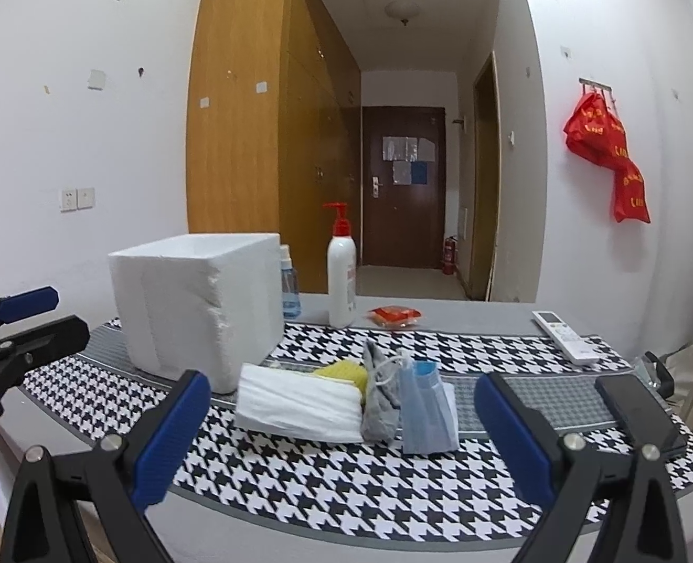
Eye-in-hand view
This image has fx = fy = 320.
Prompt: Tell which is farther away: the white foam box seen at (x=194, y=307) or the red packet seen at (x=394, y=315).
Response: the red packet

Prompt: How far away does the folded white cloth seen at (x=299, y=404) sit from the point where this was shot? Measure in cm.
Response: 26.5 cm

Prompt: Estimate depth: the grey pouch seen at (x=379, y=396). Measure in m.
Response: 0.278 m

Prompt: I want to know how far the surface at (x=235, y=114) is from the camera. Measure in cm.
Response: 144.9 cm

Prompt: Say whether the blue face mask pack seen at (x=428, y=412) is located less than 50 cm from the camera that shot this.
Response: yes

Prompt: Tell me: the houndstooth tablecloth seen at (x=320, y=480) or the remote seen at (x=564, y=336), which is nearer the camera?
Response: the houndstooth tablecloth

